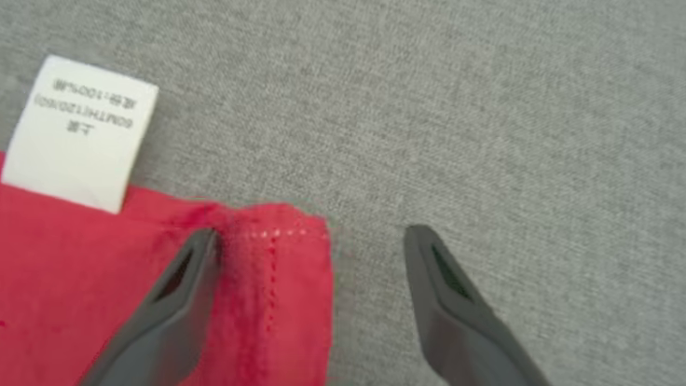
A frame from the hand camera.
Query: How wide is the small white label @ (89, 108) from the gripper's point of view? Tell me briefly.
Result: 2.7 centimeters
